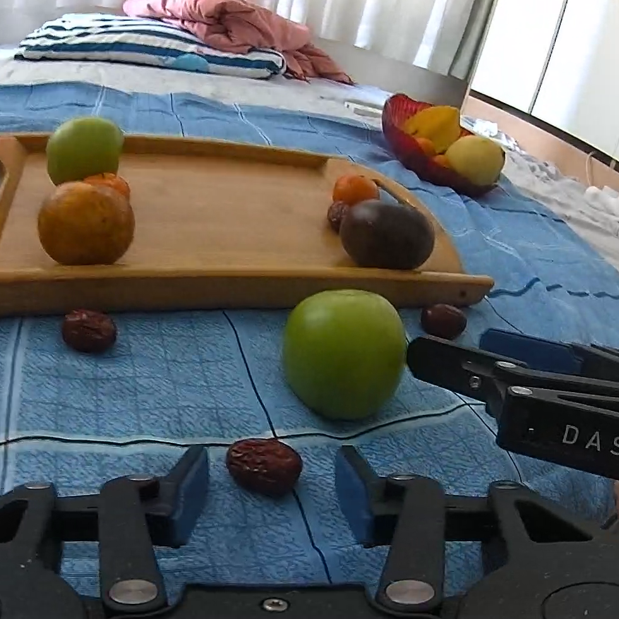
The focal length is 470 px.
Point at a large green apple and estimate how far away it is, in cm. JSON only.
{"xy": [343, 354], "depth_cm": 19.0}
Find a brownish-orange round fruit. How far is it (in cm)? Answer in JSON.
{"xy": [86, 223], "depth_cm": 21.4}
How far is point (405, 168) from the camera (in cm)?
61.7
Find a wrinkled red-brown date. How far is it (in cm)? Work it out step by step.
Pixel: (264, 458)
Opposite edges: (227, 451), (298, 479)
Size in the image = √((298 - 227)² + (479 - 451)²) = 76 px
Physical size ≈ 2.8 cm
Distance = focal length × physical size / size in the image = 470 × 2.8 / 76 = 17.3 cm
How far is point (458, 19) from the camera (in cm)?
155.7
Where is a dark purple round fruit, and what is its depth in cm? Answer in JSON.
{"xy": [386, 234], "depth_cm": 29.0}
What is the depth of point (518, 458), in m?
0.212
